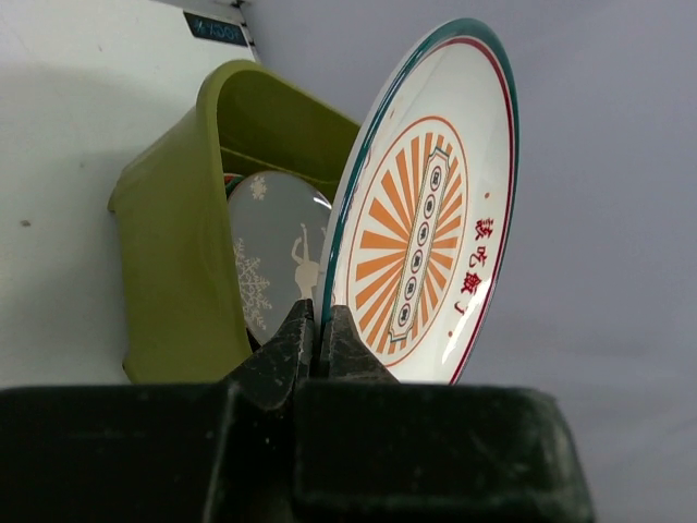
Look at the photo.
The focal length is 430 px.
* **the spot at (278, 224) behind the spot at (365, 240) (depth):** 0.277 m
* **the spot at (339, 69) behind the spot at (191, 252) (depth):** 0.350 m
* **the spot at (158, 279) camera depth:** 0.307 m
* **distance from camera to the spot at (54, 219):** 0.333 m
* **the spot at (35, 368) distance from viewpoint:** 0.297 m
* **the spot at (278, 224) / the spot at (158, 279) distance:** 0.160 m
